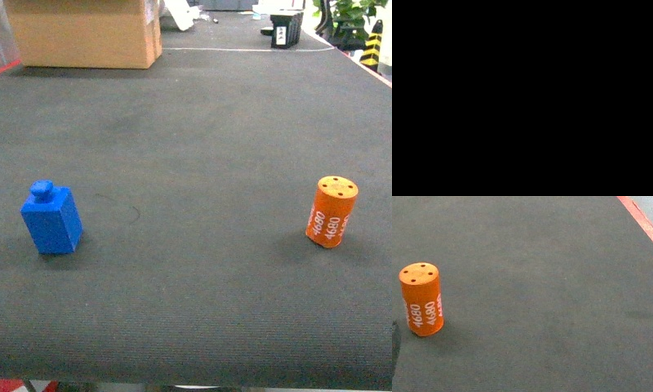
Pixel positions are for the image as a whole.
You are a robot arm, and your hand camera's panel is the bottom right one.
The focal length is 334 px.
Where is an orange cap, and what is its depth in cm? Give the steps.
Location: (423, 298)
Edges: (416, 262), (430, 335)
Size in the image = sqrt((430 - 416)^2 + (335 - 262)^2) = 74 px
Actual size: about 9.1 cm
Distance = focal length * actual size / size in the image = 334 * 9.1 / 74 = 41.1 cm
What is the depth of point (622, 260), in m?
0.593
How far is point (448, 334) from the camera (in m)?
0.416
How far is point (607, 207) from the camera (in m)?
0.826
